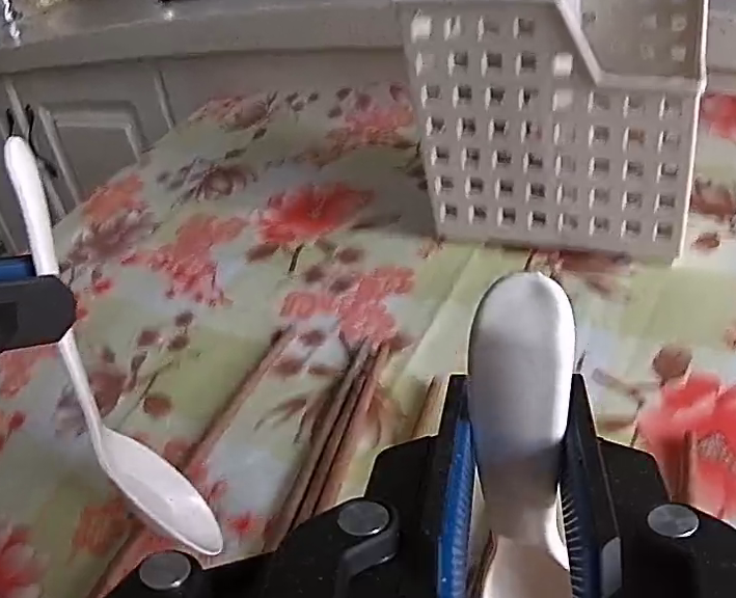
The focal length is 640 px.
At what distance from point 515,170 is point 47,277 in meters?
0.23

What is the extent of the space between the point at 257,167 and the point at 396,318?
22.4 centimetres

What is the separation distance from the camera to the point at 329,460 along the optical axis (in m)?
0.27

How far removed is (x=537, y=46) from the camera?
0.27 meters

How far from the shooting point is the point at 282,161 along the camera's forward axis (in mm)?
498

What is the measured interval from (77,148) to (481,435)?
932mm

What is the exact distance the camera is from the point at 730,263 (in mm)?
307

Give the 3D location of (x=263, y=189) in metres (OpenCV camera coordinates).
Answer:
(-0.079, -0.079, 0.469)

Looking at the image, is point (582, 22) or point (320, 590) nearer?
point (320, 590)

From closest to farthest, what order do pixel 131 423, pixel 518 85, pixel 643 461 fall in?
pixel 643 461
pixel 518 85
pixel 131 423

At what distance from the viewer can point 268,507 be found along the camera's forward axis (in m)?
0.26

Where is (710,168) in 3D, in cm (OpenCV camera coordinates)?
(22.7, -8.6, 37.8)

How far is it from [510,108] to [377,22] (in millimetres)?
236

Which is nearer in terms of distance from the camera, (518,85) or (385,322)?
(518,85)

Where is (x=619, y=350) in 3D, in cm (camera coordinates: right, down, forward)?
(11.6, 2.5, 28.2)

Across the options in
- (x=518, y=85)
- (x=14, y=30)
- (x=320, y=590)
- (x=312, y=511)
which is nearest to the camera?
(x=320, y=590)

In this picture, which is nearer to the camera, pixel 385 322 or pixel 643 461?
pixel 643 461

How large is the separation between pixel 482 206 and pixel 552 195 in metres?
0.04

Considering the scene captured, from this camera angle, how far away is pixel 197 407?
1.032ft

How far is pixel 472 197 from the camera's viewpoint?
1.122 ft

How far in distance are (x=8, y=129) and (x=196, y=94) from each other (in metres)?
0.52

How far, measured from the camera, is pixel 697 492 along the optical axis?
21.7 cm

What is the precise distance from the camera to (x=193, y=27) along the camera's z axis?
583 millimetres
